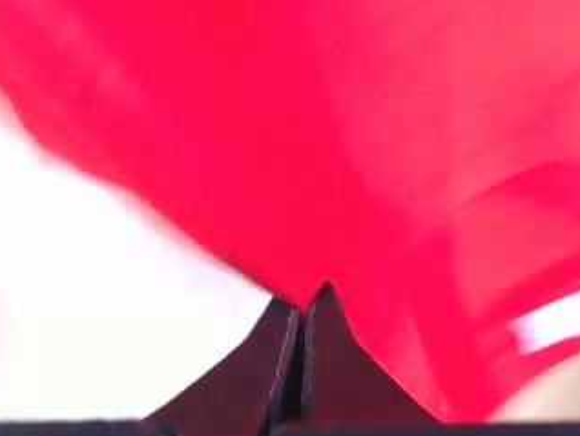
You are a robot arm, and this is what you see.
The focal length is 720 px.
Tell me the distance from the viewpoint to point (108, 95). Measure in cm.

29.1

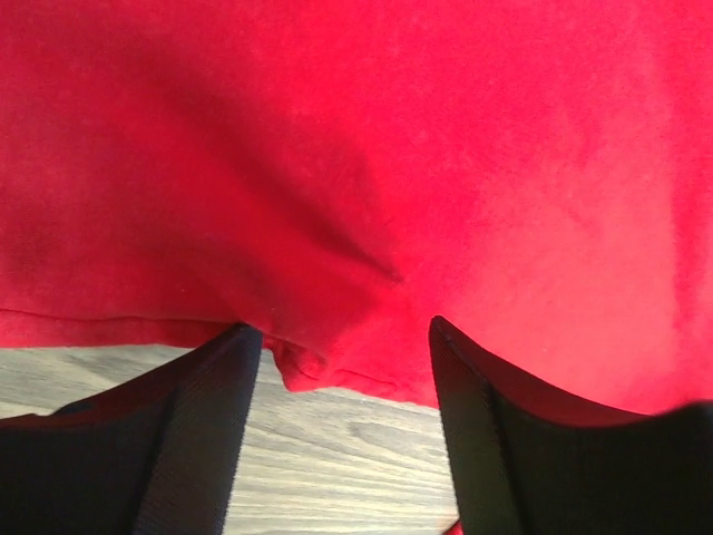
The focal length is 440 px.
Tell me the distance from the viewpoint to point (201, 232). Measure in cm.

12.4

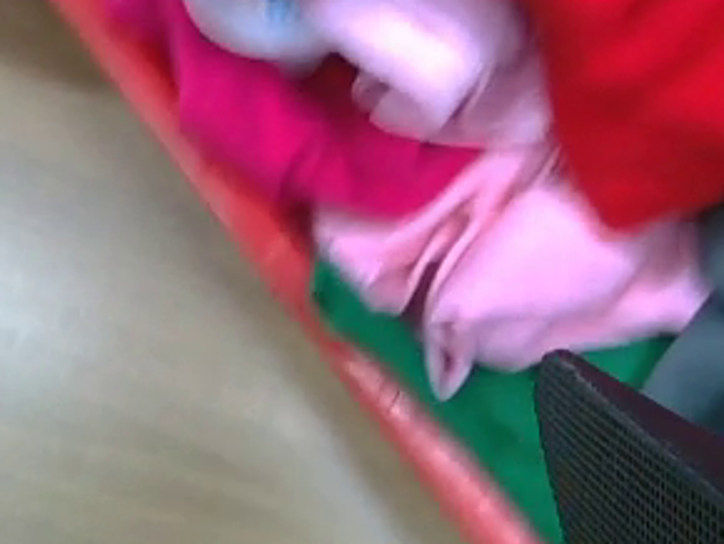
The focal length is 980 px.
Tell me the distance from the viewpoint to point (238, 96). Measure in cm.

26.6

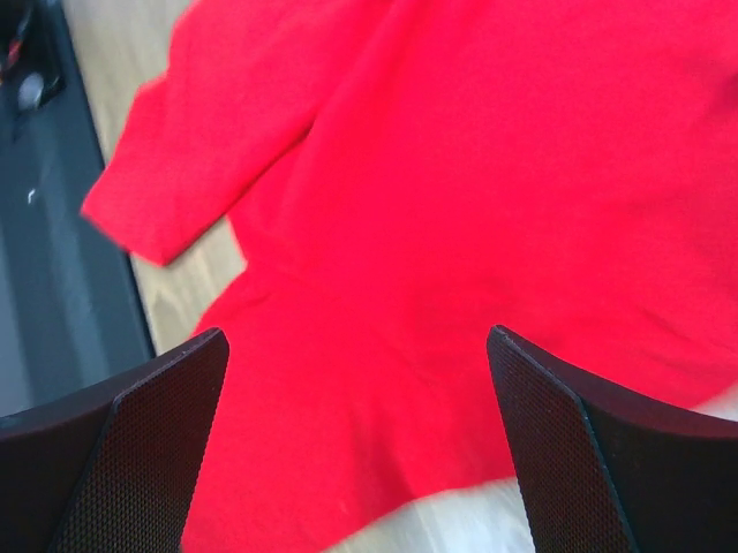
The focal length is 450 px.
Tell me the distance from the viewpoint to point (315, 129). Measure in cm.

28.1

